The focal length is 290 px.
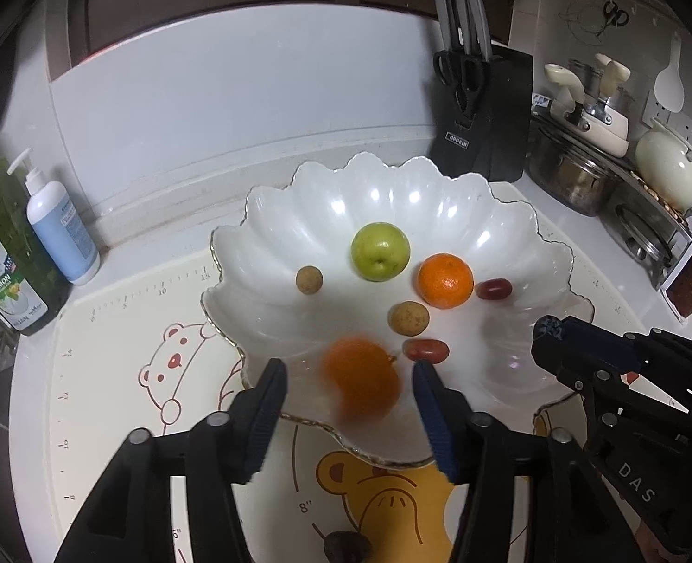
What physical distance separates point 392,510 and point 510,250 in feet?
0.795

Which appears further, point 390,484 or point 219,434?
point 390,484

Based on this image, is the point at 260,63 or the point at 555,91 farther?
the point at 555,91

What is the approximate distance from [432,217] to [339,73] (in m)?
0.225

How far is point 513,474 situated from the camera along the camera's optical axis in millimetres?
48

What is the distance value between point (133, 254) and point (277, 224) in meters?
0.204

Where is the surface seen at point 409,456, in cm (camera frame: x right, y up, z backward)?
(2.6, -7.3, -10.1)

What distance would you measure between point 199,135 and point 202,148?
0.018 m

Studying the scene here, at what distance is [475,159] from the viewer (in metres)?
0.336

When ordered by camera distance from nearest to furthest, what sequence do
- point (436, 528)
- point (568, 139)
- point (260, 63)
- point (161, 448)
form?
point (161, 448)
point (436, 528)
point (260, 63)
point (568, 139)

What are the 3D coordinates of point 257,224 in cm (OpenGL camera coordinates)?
(-7.3, 4.7, -22.6)

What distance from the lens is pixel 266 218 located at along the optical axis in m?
0.234

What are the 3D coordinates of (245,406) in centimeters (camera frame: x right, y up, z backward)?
(-3.1, -3.9, -7.9)

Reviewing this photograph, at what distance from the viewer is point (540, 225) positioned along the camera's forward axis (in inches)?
13.43

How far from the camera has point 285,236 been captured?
24.8cm

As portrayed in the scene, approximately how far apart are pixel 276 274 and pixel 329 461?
149mm

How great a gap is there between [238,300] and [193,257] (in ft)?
0.450

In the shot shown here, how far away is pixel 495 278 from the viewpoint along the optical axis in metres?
0.244

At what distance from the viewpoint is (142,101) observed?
0.209 metres

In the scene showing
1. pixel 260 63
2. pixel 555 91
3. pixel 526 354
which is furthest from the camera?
pixel 555 91

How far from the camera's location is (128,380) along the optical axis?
0.582 ft

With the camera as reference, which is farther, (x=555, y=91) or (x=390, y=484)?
(x=555, y=91)

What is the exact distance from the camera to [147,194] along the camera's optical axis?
286 mm
